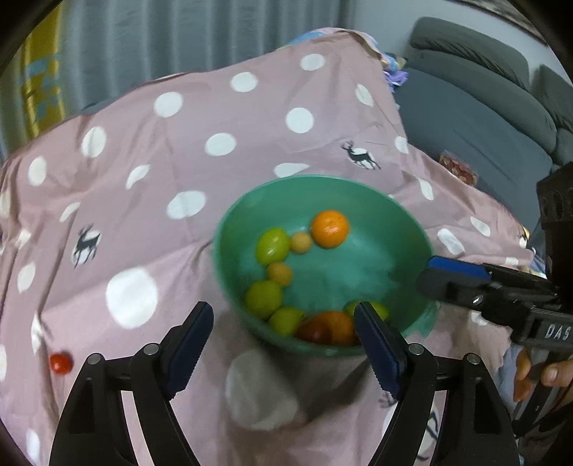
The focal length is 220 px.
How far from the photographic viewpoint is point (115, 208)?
1.048 ft

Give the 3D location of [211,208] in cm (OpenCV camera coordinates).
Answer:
(-11.3, -5.6, 32.2)

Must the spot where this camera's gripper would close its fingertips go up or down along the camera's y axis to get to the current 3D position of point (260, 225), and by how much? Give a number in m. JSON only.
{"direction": "up", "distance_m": 0.057}

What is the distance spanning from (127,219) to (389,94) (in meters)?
0.700

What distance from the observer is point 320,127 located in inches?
18.98

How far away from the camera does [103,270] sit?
22.7cm

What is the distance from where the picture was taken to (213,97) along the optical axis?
42.9 centimetres

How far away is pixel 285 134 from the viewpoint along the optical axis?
18.82 inches

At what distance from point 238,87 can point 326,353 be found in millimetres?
576

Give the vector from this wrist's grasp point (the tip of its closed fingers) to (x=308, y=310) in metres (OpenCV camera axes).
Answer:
(0.024, 0.033, 0.087)

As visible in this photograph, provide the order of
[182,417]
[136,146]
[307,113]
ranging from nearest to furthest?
[182,417], [136,146], [307,113]

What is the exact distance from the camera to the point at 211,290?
202 millimetres

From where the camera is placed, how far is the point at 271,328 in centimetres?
17.0

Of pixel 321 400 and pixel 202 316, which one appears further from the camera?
pixel 321 400

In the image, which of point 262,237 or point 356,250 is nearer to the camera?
point 262,237

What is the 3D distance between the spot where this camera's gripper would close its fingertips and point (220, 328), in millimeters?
83

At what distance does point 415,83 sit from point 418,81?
1.5 centimetres

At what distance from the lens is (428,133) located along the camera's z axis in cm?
48.0

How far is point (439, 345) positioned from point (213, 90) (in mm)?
649

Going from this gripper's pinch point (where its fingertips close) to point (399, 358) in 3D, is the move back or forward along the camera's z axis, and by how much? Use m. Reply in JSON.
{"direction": "back", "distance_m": 0.064}

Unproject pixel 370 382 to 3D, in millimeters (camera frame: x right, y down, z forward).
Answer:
(72, 116, 149)

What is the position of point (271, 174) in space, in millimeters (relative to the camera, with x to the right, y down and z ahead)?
(-25, -128, 390)

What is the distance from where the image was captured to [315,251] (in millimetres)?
272

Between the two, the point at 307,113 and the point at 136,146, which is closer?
the point at 136,146

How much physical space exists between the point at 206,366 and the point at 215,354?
1.6 centimetres

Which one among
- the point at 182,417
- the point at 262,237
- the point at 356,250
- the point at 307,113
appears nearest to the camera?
the point at 182,417

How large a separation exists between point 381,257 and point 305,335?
157 millimetres
